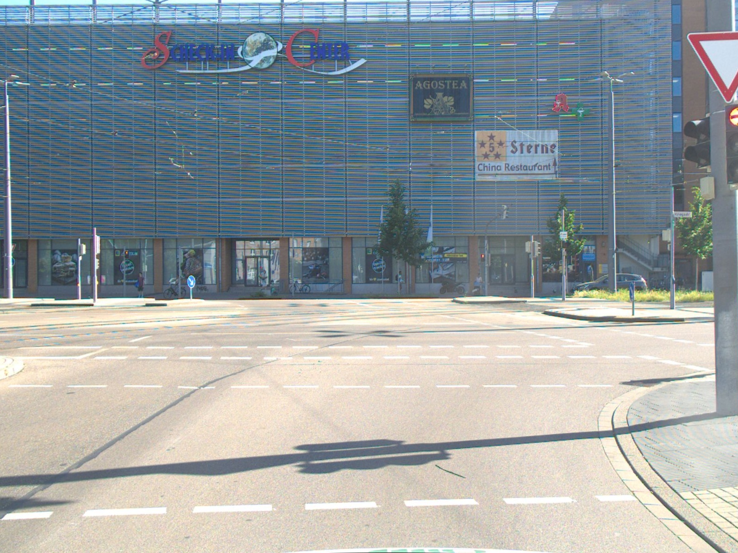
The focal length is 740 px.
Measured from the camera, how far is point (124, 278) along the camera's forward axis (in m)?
64.0

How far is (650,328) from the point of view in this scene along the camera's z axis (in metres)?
19.2

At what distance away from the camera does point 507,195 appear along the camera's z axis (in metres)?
62.3

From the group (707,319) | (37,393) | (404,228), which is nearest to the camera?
(37,393)

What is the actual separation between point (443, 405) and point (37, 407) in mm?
4542

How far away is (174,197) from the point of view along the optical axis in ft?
208

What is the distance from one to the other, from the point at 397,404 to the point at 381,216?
177ft

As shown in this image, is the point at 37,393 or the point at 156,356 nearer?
the point at 37,393

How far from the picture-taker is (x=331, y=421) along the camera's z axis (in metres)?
7.74

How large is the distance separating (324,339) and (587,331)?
22.3 feet

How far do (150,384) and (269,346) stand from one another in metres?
4.83

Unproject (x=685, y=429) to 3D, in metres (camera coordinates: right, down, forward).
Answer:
(3.12, 1.44, 7.28)

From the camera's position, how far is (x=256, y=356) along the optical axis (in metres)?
13.2

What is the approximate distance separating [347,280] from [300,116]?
13.7m

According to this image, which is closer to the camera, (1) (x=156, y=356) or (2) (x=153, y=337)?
(1) (x=156, y=356)

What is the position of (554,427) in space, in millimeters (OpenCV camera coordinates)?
(1900, 1482, 7606)

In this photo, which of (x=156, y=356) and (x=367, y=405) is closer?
(x=367, y=405)

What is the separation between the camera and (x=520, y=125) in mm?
62054

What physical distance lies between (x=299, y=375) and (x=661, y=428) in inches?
210

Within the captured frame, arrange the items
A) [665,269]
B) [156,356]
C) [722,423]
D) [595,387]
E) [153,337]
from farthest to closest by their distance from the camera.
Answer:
[665,269] → [153,337] → [156,356] → [595,387] → [722,423]

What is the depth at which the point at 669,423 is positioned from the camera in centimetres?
757

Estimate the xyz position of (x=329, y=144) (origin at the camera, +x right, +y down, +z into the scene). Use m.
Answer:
(-3.36, -10.63, 62.80)

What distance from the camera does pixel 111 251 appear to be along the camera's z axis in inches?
2536
